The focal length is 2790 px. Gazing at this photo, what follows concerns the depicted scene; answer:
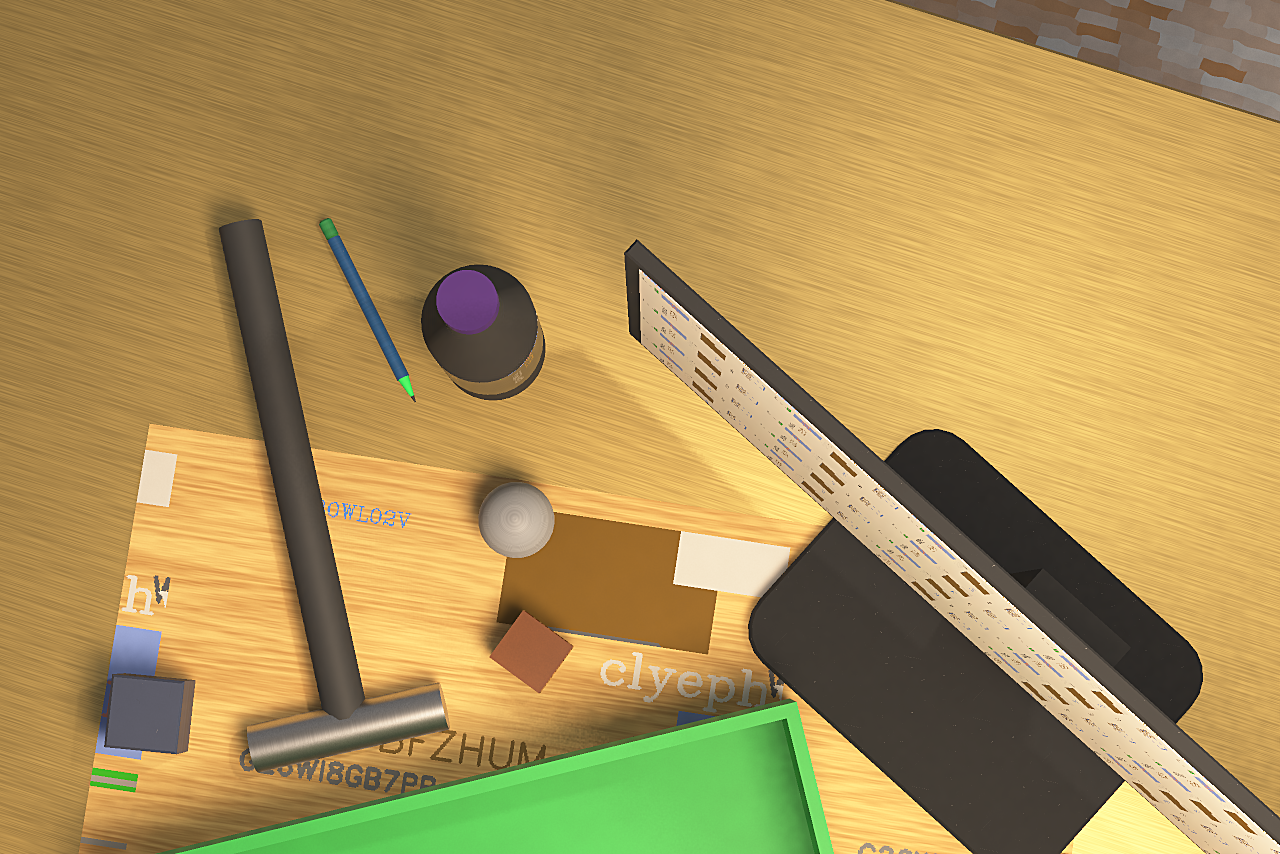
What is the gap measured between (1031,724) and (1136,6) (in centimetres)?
101.7

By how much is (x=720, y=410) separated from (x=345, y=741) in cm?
29.2

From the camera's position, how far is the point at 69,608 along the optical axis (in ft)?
5.204

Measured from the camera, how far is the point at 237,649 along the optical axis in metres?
1.584

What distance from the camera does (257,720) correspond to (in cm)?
158.1

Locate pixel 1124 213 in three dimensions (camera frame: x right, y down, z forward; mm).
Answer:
(278, -122, 1601)

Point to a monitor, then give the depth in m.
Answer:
(917, 658), 1.572 m

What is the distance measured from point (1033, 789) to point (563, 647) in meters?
0.275

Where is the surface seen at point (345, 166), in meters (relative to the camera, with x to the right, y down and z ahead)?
(-0.169, -0.150, 1.604)

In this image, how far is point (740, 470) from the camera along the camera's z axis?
1.591 m

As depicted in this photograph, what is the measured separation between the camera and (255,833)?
1.512m

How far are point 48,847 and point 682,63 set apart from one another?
573 mm

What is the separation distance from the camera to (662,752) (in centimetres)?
157.6

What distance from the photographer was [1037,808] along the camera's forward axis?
5.137ft

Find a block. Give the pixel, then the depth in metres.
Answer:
[531,651], 1.555 metres

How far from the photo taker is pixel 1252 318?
5.237 feet
